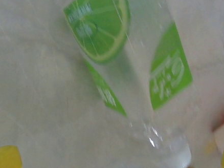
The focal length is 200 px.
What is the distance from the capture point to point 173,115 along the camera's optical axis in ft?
0.406

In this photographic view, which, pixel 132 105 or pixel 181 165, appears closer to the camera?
pixel 132 105

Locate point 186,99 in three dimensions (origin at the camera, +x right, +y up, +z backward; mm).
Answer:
(47, -10, -126)

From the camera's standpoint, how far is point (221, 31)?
21.6 cm

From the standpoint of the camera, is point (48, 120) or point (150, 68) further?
point (48, 120)

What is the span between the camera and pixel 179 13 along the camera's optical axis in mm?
187

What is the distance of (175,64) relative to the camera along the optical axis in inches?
4.56

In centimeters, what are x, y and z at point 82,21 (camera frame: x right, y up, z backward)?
(-1.5, 3.2, -10.3)

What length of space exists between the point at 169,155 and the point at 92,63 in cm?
8.8

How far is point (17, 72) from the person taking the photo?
0.438 ft

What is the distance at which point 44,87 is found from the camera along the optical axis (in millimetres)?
142

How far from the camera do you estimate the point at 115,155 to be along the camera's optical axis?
17.4 centimetres

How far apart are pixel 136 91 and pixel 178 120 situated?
0.040 metres

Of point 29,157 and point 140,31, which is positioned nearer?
point 140,31

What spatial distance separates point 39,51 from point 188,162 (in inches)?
5.36

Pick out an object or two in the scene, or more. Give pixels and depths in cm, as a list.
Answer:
- lime-label bottle (127, 54): 10.4 cm

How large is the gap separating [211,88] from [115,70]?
0.507 ft

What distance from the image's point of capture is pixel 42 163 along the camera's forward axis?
148mm
